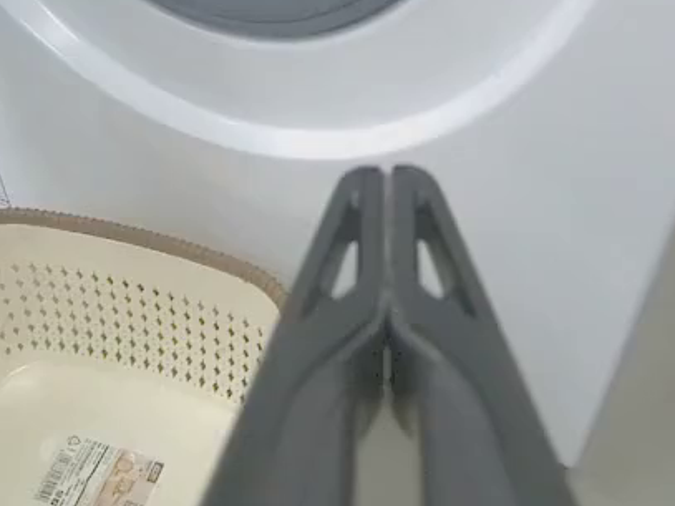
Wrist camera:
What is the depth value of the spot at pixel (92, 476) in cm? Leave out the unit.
64.1

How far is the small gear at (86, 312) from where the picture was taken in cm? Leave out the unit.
small gear not visible

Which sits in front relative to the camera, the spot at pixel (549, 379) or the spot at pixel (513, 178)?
spot at pixel (513, 178)

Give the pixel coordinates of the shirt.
not in this picture

